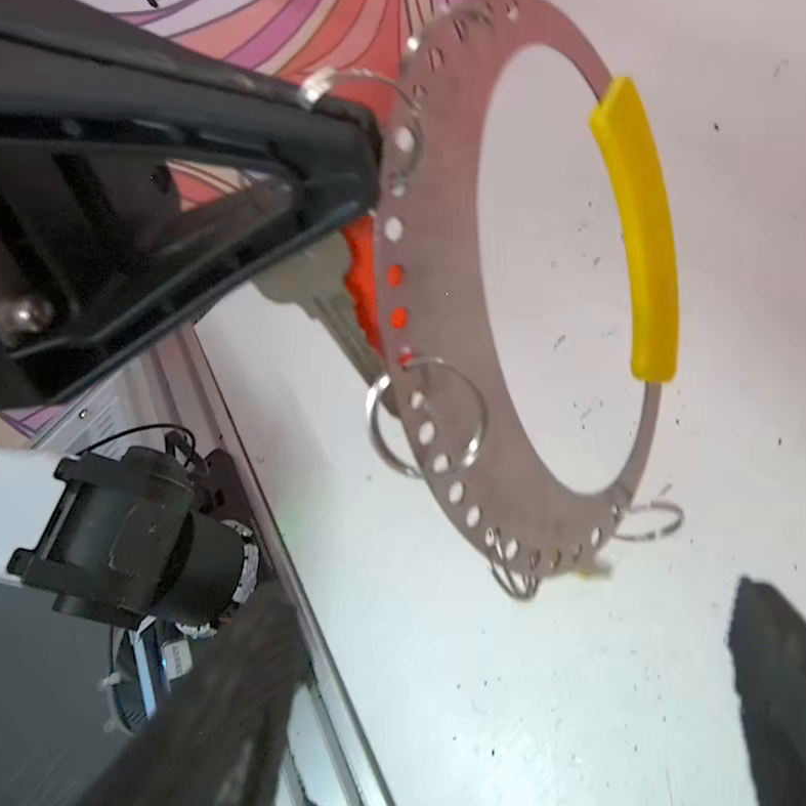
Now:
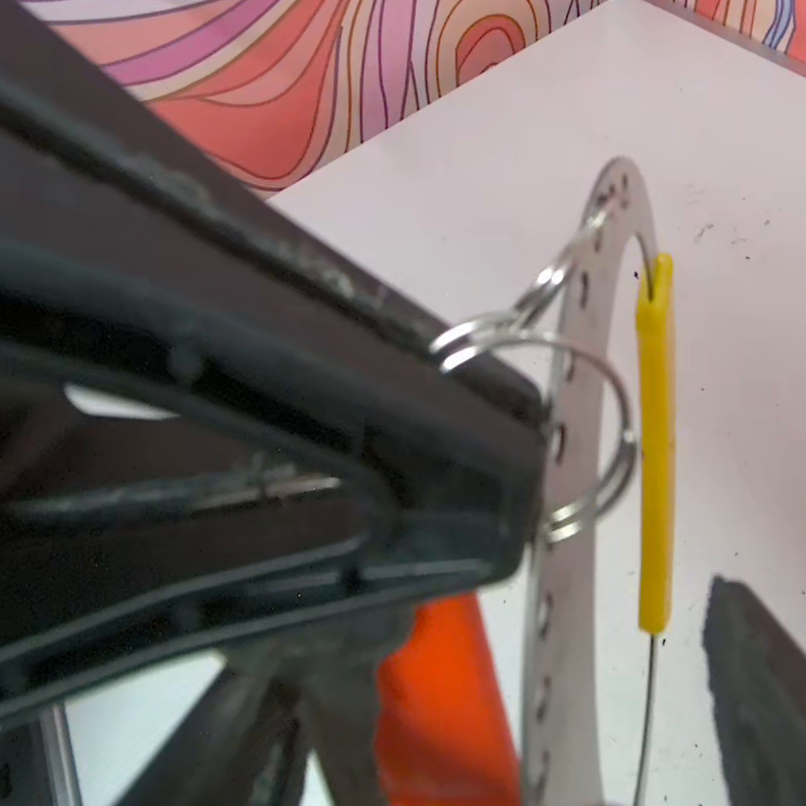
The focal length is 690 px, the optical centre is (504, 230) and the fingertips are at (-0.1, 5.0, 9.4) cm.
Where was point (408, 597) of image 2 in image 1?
[329, 226]
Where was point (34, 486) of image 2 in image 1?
[160, 245]
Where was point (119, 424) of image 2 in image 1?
[193, 210]
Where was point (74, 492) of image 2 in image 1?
[177, 240]
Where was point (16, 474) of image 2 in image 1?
[151, 243]
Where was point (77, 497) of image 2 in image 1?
[179, 242]
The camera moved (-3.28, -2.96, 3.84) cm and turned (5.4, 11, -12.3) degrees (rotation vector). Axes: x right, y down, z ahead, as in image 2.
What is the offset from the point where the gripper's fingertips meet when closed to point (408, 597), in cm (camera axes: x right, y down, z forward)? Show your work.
Match in image 1: (329, 226)
Lens distortion: small
With the camera's turn undone = (329, 226) rotated by (-5.4, -11, 12.3) degrees = (178, 238)
Shift in y = 238 - 597 = -359 px
Pixels from centre = 238 - 230 = 8 px
Depth = (focal length * move down - pixels from centre * move ahead) / shift = (690 * (-2.96) - 8 * 3.84) / (-359) = (-2042.4 - 30.72) / (-359) = -2073.12 / (-359) = 5.8 cm
Right of the camera ≈ -0.8 cm
Down from the camera ≈ 2.9 cm
From the fingertips = (right, down, depth) - fingertips = (-0.8, 2.9, 5.8) - (-0.1, 5.0, 9.4) = (-0.7, -2.1, -3.6) cm
Between the fingers? no
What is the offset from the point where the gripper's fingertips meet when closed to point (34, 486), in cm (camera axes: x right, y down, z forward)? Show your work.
Match in image 1: (160, 245)
Lens distortion: small
With the camera's turn undone = (160, 245) rotated by (-5.4, -11, 12.3) degrees = (-27, 217)
Shift in y = 217 - 486 = -269 px
Pixels from centre = 217 - 230 = -13 px
Depth = (focal length * move down - pixels from centre * move ahead) / shift = (690 * (-2.96) - (-13) * 3.84) / (-269) = (-2042.4 - (-49.92)) / (-269) = -1992.48 / (-269) = 7.4 cm
Right of the camera ≈ -5.0 cm
Down from the camera ≈ 2.6 cm
From the fingertips = (right, down, depth) - fingertips = (-5.0, 2.6, 7.4) - (-0.1, 5.0, 9.4) = (-4.9, -2.4, -2.0) cm
Between the fingers? no
